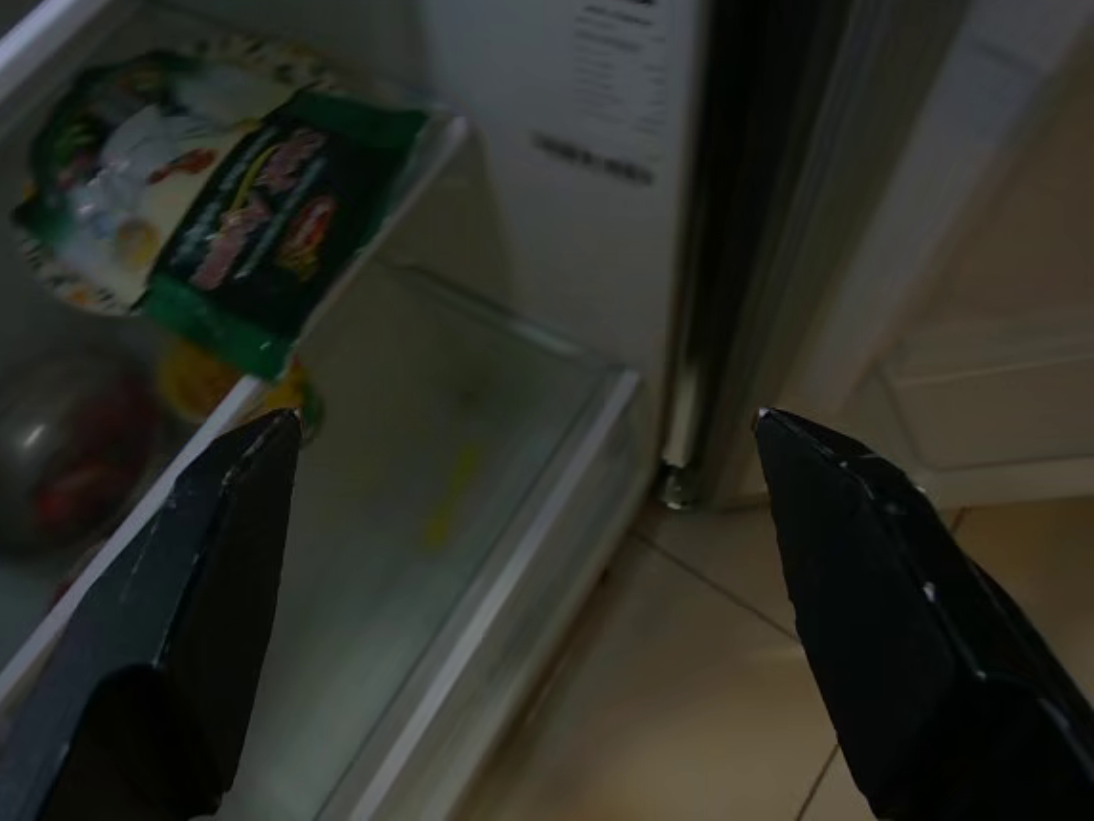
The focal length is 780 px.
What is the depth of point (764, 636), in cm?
80.7
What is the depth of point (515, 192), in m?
0.502
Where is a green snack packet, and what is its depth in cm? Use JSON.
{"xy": [293, 203], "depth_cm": 44.3}
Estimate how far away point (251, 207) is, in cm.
44.0
